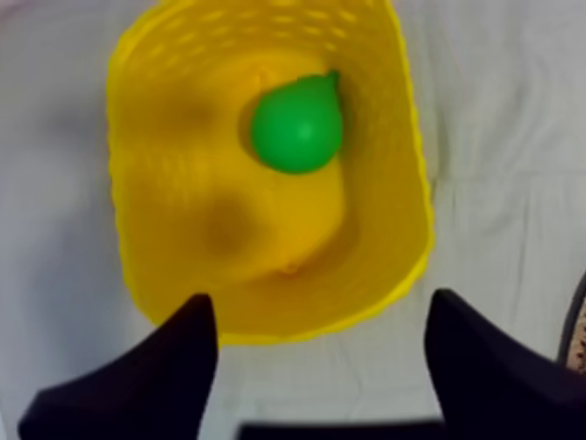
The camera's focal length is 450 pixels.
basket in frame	yep
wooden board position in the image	wooden board not visible
